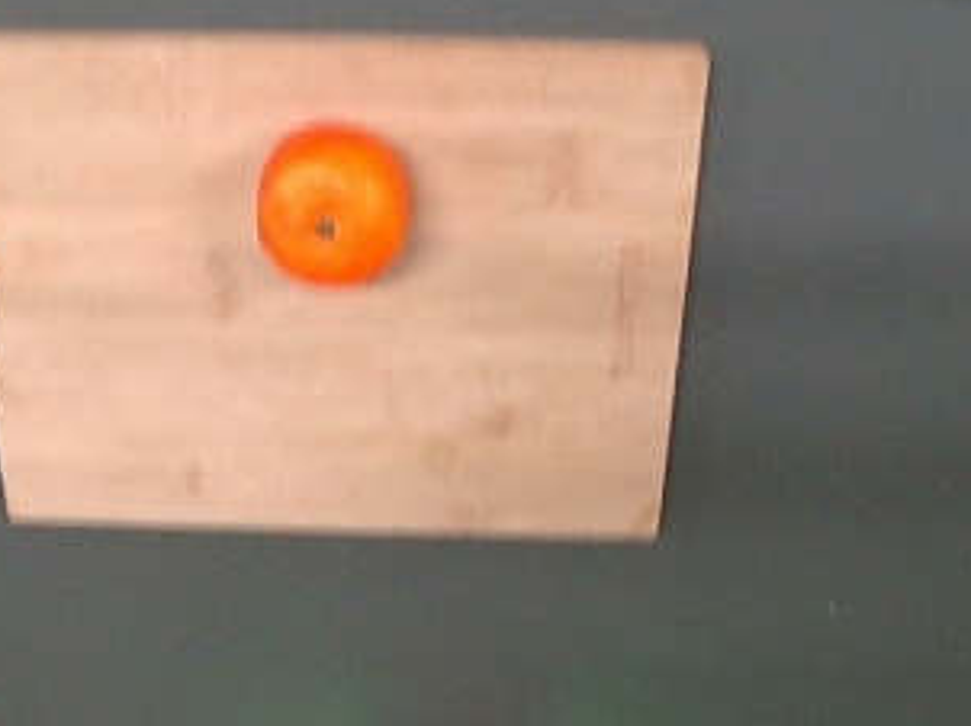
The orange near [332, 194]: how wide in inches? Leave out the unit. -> 2.4
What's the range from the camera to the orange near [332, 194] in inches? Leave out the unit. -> 20.0
